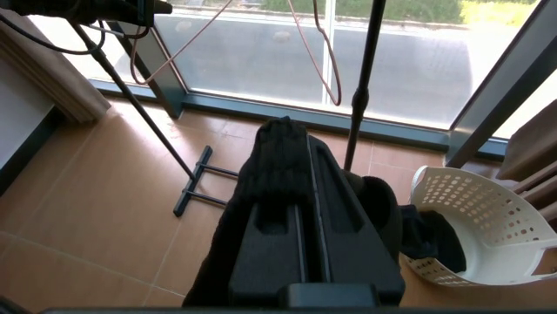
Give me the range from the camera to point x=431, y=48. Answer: About 103 cm from the camera.
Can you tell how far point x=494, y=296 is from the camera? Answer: Roughly 105 cm from the viewpoint.
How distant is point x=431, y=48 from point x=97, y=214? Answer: Looks like 167 cm.
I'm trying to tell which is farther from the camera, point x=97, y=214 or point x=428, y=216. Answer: Looks like point x=97, y=214.
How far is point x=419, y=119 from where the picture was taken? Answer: Maybe 137 cm.
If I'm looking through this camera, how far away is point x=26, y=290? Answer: Maybe 124 cm.
